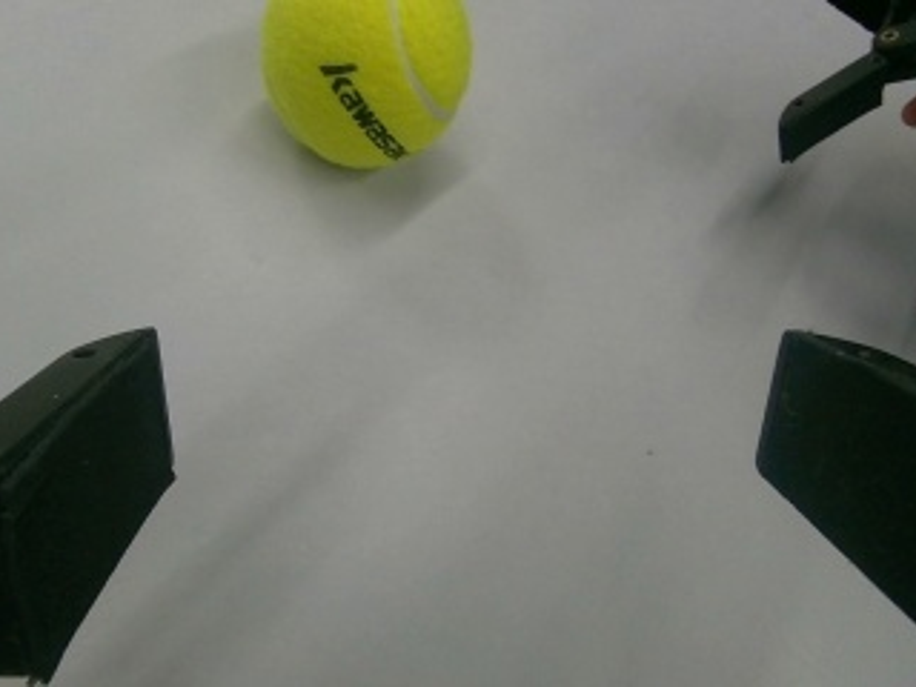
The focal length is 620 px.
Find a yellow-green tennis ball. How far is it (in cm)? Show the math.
Pixel: (364, 58)
Edges: (267, 84), (465, 84)
Size in pixels = 465 - 267 = 198 px
True size ~ 5.9 cm
Distance from the camera = focal length * true size / size in pixels = 620 * 5.9 / 198 = 18.5 cm
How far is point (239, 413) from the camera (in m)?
0.170
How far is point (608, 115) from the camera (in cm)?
27.5
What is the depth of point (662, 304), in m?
0.234
